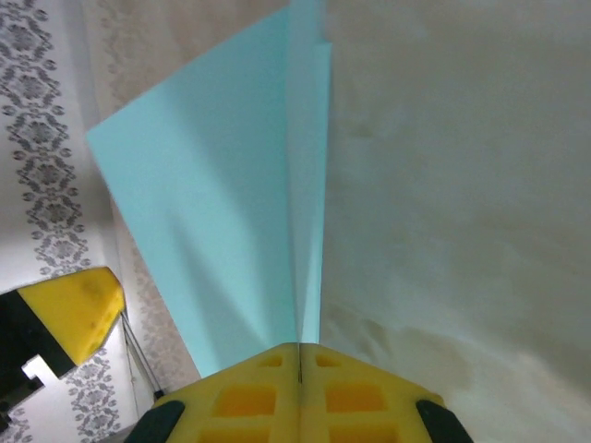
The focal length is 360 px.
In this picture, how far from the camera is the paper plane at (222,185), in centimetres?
Depth: 9.9 centimetres.

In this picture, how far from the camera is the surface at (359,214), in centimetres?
Depth: 12.6 centimetres.

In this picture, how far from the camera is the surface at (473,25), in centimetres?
Depth: 8.4 centimetres.

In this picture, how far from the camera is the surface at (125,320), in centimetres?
Depth: 62.2 centimetres.

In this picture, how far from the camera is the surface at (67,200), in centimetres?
Depth: 54.4 centimetres.

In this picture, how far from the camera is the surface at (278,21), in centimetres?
Depth: 8.9 centimetres.

